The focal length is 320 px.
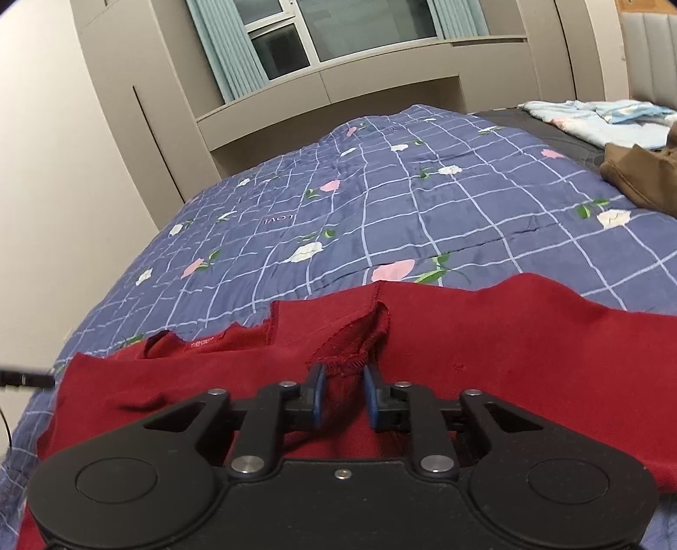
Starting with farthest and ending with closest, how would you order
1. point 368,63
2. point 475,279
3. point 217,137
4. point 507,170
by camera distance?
point 217,137
point 368,63
point 507,170
point 475,279

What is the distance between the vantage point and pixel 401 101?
152.6 centimetres

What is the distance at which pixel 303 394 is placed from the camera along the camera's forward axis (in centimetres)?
10.0

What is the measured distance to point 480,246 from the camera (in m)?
0.279

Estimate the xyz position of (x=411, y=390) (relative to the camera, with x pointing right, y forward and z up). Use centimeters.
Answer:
(2.3, 9.5, -3.6)

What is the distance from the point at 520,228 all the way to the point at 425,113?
0.828m

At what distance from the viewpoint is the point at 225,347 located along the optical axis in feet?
0.919

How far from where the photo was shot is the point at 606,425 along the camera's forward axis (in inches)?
4.08

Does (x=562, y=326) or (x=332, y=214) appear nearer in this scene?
(x=562, y=326)

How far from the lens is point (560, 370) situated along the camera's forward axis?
0.137 m

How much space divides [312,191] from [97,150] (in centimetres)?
159.1

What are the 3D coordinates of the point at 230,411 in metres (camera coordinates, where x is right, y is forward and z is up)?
(-0.031, 0.082, -0.038)

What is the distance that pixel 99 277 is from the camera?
4.166 ft

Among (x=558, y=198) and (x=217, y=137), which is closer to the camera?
(x=558, y=198)

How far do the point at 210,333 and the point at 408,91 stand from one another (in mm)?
1637

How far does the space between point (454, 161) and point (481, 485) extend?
1.743 feet

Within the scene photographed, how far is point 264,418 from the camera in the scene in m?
0.074

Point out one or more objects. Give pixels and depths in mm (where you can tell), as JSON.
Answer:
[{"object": "blue checked quilt", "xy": [383, 203], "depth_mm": 428}, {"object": "red shirt", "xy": [512, 350], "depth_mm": 155}, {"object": "brown garment", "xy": [642, 177]}]
